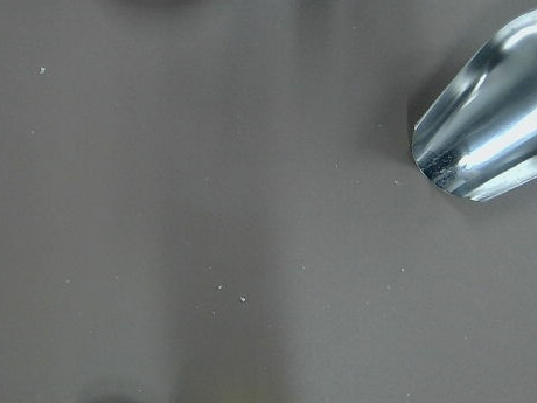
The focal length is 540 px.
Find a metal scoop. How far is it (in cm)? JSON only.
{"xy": [495, 136], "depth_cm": 36.8}
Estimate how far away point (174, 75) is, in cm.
43.5
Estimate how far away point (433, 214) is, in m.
0.391
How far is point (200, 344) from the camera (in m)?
0.412
